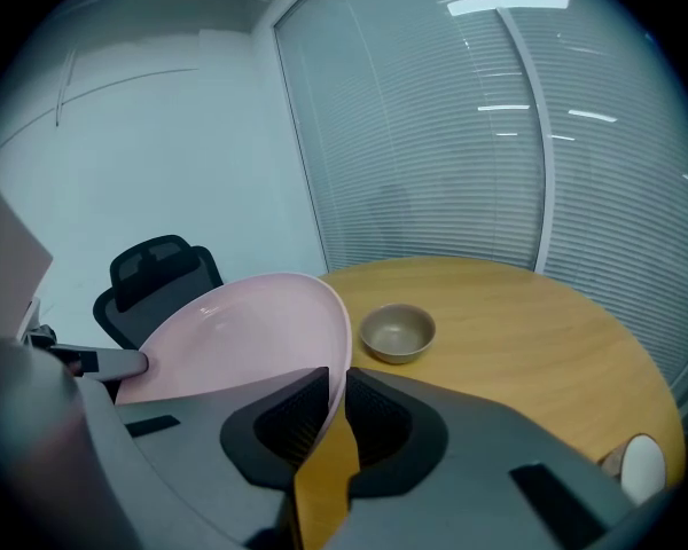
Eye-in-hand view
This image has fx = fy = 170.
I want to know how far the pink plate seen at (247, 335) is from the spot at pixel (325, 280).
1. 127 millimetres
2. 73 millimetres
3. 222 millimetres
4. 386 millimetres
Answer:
4
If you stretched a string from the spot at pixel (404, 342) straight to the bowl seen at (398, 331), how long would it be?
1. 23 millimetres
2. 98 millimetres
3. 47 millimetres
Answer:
1
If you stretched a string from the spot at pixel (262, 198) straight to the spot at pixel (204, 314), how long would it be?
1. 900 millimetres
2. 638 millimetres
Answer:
1
